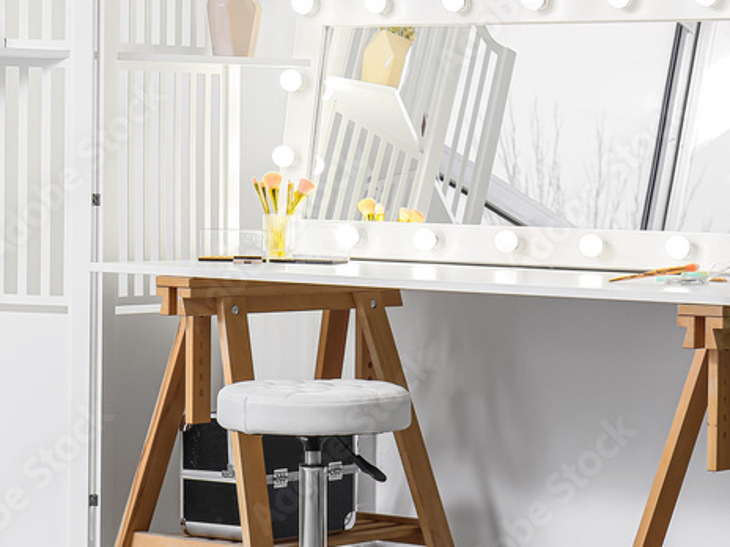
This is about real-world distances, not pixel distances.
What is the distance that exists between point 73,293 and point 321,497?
105cm

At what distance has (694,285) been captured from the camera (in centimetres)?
358

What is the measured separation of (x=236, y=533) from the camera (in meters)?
4.42

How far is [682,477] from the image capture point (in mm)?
3536

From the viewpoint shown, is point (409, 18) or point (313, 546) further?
point (409, 18)

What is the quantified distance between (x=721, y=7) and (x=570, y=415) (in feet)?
3.62

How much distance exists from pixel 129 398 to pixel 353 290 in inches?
27.9

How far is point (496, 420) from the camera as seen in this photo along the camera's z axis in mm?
4626

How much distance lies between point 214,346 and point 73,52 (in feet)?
3.28

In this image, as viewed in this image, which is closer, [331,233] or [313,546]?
[313,546]

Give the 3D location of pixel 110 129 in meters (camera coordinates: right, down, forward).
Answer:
(-0.63, -0.36, 4.45)

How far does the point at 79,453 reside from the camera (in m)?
4.44

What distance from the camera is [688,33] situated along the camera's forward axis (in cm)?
414

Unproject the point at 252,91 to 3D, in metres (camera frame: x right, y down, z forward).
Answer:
(-0.32, -0.51, 5.01)

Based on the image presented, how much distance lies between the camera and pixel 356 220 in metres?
4.61

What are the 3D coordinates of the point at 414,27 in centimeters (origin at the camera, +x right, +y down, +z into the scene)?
(13, -64, 457)

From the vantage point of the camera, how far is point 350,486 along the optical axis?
4457mm

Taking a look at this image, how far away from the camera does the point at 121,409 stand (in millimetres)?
4577

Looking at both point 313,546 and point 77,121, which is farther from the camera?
point 77,121

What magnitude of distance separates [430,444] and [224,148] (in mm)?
972

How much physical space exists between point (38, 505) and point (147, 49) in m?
1.19
